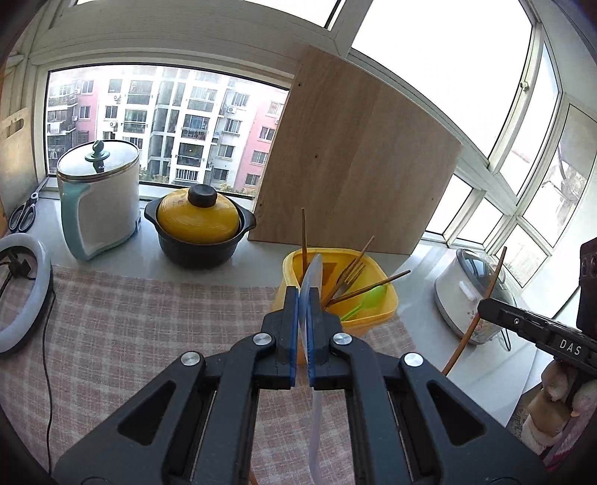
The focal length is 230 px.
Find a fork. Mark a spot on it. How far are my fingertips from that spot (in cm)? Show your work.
Where the fingertips would meet: at (299, 295), depth ≈ 13.1 cm
Fork: at (355, 273), depth ≈ 33.4 cm
Ahead = object depth - fingertip depth = 33.4 - 13.1 = 20.3 cm
Right of the fingertips ≈ 8.3 cm
Down from the fingertips ≈ 2.1 cm
Straight-line distance = √(ahead² + right² + down²) = √(20.3² + 8.3² + 2.1²) = 22.0 cm
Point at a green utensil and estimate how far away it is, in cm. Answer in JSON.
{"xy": [374, 297], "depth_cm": 29.2}
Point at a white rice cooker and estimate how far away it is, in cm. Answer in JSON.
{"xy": [461, 287], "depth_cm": 43.6}
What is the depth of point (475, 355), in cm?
42.3
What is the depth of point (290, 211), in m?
0.48
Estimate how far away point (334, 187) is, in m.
0.48
